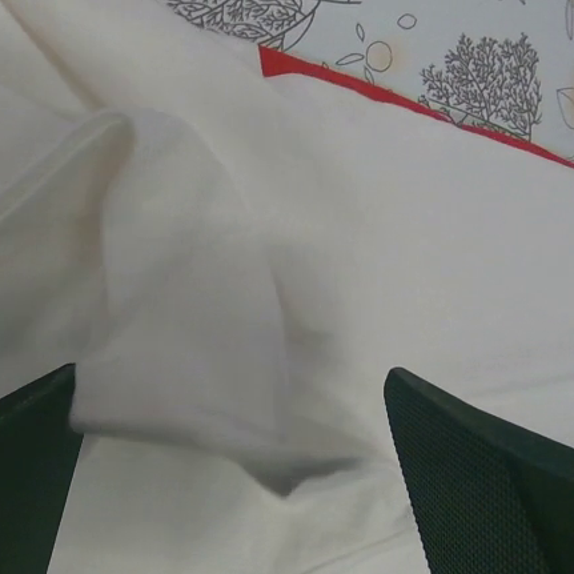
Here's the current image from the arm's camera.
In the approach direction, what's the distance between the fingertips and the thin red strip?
~73 millimetres
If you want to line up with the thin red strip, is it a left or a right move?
right
